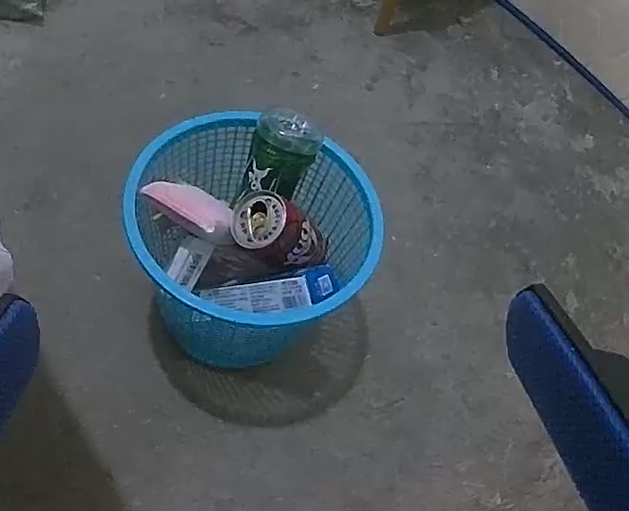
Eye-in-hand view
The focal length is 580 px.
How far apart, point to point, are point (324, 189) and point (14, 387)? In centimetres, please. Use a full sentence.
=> A straight line from point (324, 189) to point (14, 387) would be 56.4 cm long.
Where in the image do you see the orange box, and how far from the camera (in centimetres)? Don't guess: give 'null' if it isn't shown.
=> null
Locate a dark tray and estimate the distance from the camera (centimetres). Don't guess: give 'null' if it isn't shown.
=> null
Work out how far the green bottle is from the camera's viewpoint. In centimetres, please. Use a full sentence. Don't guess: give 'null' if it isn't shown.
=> The range from the camera to the green bottle is 57.8 cm.
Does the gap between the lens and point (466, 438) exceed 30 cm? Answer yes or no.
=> yes
